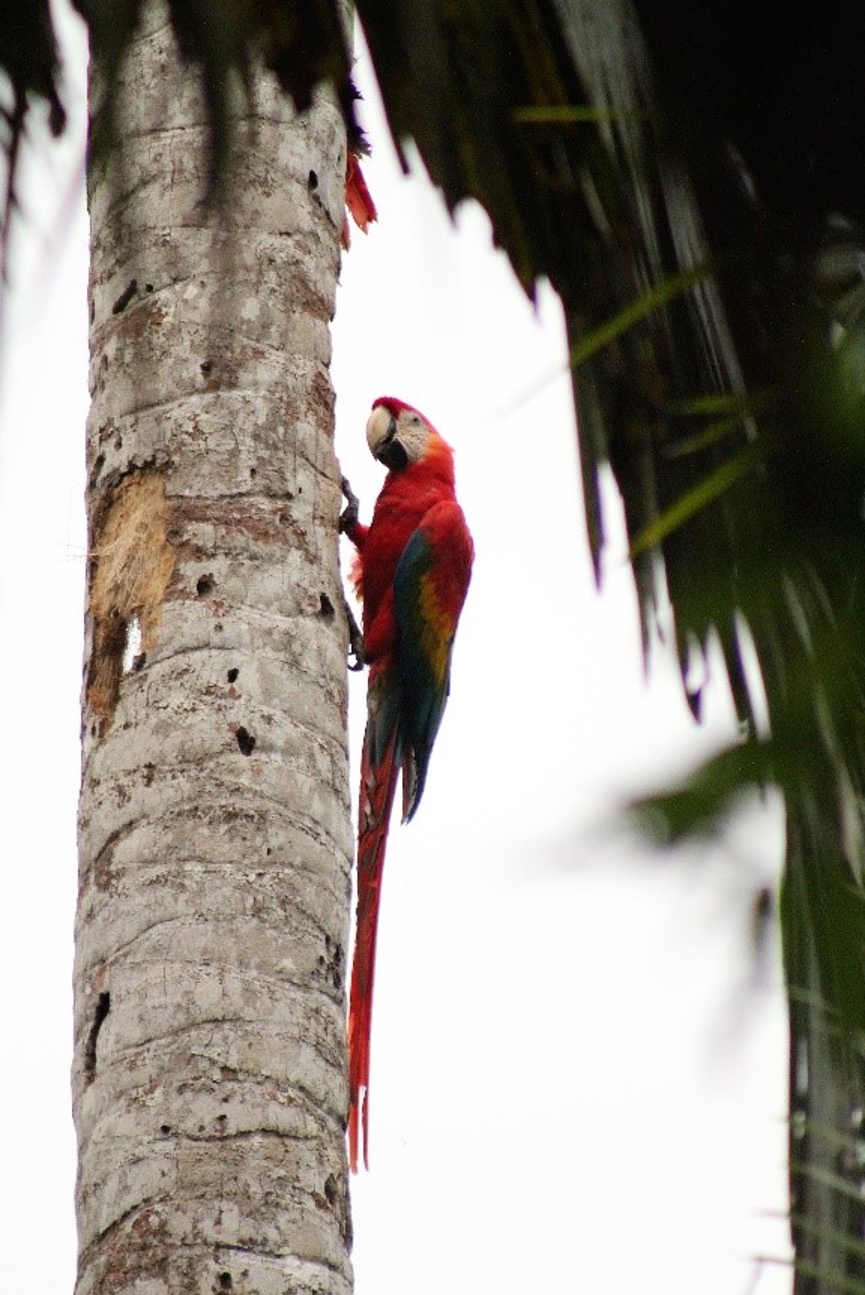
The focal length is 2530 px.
- How long is it, the scarlet macaw at pixel (401, 667)?
A. 3.0 feet B. 5.1 feet
- A. 3.0 feet
